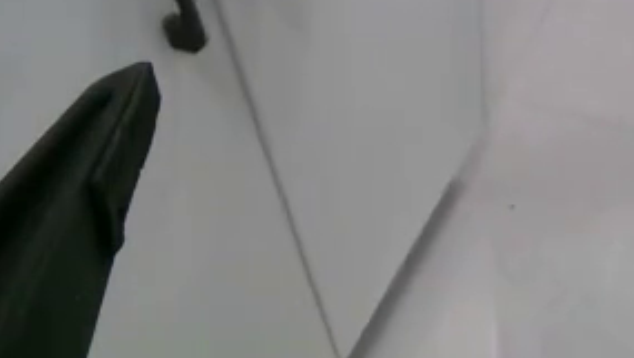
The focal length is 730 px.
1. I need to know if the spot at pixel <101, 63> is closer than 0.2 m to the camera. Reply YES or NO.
NO
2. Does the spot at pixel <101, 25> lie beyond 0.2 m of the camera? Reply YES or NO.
YES
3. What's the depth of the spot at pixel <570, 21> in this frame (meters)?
1.246 m
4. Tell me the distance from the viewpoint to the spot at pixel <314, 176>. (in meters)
0.632 m
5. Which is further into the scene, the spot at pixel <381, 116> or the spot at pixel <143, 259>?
the spot at pixel <381, 116>
